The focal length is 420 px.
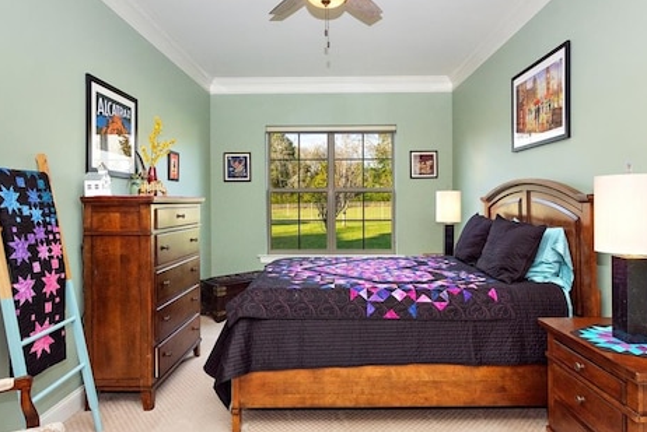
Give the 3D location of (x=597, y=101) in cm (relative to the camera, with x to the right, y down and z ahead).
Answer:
(164, -69, 253)

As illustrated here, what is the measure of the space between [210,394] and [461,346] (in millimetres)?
1717

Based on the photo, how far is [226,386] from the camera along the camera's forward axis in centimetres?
251

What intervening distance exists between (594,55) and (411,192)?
2993 millimetres

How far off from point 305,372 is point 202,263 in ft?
10.0

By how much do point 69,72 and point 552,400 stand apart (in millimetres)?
3289

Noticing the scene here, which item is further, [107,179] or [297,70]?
[297,70]

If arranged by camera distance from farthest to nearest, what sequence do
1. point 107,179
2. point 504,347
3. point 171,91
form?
point 171,91
point 107,179
point 504,347

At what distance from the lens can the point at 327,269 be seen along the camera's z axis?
3.26 m

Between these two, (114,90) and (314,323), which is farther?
(114,90)

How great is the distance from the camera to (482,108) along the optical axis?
4.38 metres

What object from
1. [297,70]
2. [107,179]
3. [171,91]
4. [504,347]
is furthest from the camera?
[297,70]

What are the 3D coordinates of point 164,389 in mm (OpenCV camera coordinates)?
(-1120, 1226, 3005)

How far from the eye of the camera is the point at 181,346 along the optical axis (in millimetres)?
3214

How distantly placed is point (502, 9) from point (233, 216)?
3721 mm

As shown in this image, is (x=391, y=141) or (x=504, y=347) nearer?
(x=504, y=347)

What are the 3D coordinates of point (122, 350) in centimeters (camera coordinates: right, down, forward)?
(-127, 85, 271)

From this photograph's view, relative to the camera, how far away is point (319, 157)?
5.55 m

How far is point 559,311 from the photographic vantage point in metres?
2.42

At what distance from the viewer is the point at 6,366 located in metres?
2.19

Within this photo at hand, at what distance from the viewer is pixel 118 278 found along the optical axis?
8.85 feet

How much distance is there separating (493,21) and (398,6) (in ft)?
3.05

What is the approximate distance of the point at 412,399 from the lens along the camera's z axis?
2421 millimetres
